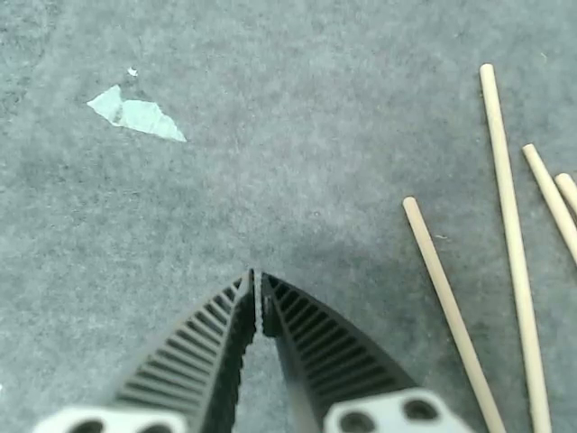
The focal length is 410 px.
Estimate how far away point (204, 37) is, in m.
0.171
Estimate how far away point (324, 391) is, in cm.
8.2
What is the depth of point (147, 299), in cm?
15.4
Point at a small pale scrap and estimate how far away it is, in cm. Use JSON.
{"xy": [136, 114], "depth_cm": 16.5}
